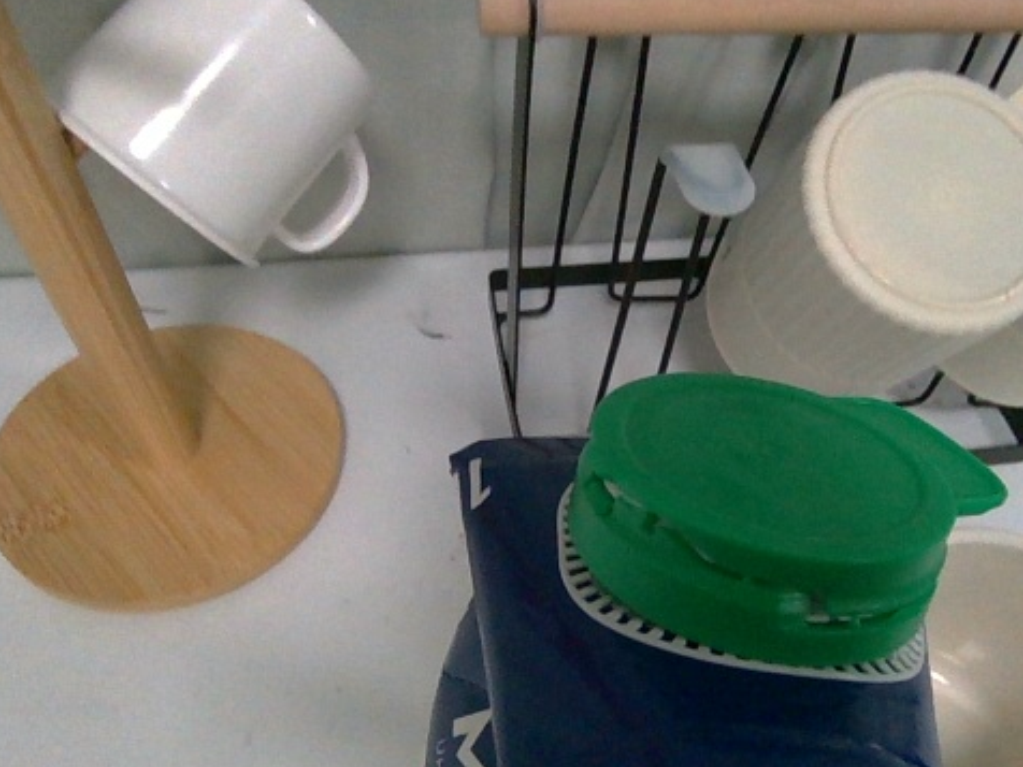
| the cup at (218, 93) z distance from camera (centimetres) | 22.3 |
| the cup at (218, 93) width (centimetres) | 8.7 |
